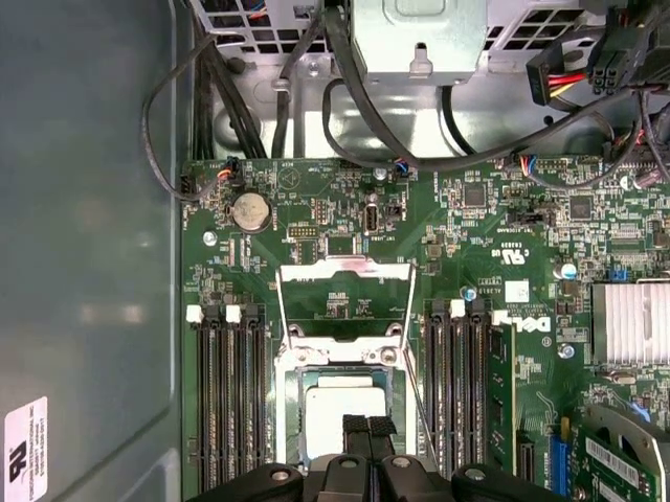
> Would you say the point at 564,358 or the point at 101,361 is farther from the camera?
The point at 564,358
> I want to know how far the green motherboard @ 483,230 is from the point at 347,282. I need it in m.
0.080m
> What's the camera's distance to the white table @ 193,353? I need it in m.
I can't tell, because I don't see any white table.
